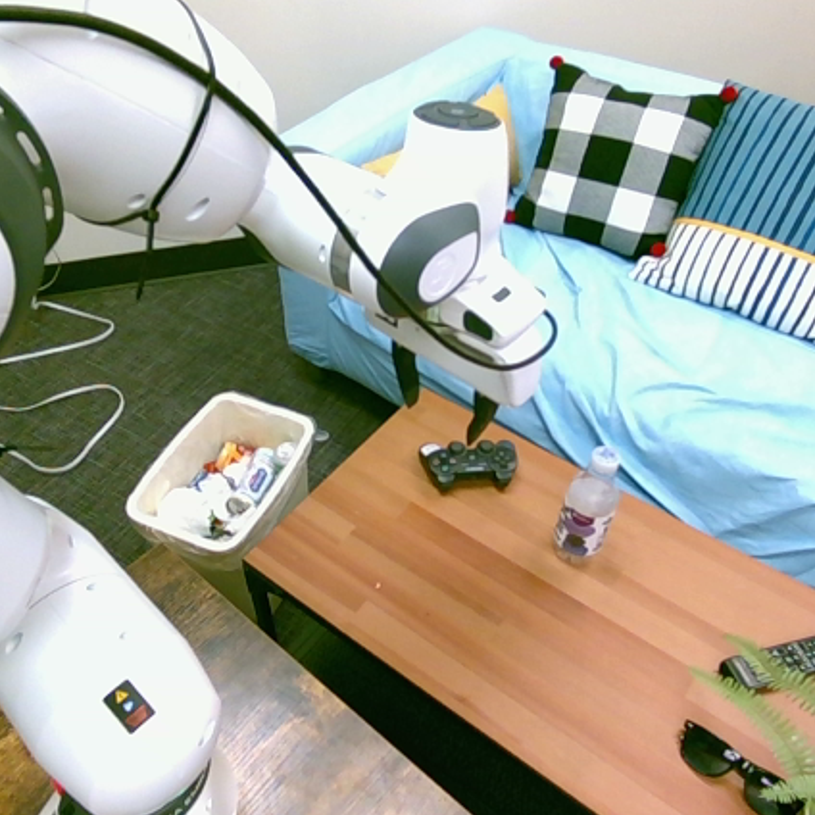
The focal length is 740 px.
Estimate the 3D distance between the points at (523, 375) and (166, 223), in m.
0.40
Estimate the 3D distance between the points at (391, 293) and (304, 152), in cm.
14.8
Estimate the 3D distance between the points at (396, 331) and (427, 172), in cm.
23.5
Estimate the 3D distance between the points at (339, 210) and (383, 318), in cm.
22.2
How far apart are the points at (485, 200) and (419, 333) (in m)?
0.18
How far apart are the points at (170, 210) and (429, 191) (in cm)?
24.9
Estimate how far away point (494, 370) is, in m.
0.69
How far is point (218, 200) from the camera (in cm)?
35.5
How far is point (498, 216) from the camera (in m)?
0.61
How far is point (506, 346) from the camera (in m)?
0.65
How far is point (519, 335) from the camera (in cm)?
65.0
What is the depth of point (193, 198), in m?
0.35
